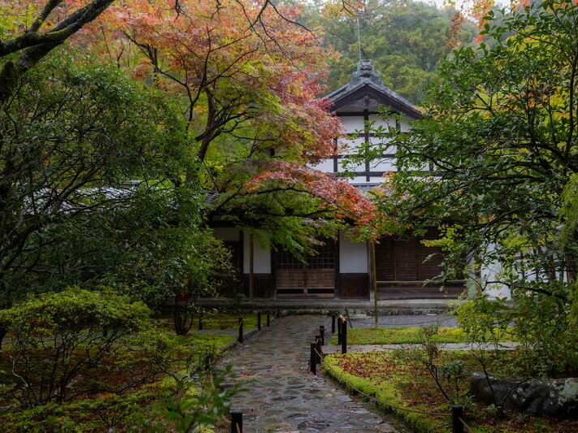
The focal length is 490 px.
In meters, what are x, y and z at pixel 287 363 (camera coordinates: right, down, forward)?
(-0.03, 2.90, 9.62)

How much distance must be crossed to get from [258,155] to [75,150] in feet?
27.5

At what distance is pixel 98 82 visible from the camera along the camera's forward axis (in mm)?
7448

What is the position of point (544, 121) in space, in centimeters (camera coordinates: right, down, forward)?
(352, -131, 666)

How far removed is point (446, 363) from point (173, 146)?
557 cm

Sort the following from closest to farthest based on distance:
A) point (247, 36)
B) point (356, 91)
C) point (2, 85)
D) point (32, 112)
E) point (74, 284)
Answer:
point (2, 85) → point (74, 284) → point (32, 112) → point (247, 36) → point (356, 91)

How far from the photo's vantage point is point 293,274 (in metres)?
19.6

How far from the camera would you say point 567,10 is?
566 centimetres

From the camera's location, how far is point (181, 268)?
809 cm

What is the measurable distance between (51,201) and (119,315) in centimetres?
322

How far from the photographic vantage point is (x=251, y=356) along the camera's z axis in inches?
408

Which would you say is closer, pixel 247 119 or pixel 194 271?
pixel 194 271

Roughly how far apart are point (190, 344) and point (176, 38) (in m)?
6.79

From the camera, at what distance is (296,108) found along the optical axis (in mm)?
12374

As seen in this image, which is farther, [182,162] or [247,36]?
[247,36]

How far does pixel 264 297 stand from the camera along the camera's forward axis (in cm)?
1944

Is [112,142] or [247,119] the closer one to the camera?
[112,142]

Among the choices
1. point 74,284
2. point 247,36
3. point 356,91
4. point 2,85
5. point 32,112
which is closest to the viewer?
point 2,85

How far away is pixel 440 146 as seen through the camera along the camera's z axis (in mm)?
6144

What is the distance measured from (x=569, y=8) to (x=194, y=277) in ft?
23.4

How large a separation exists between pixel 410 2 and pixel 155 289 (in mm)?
31759

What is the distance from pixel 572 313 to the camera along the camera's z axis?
4315mm

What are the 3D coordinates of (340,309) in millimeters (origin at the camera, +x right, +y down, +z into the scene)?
(1841, 3327, 17468)
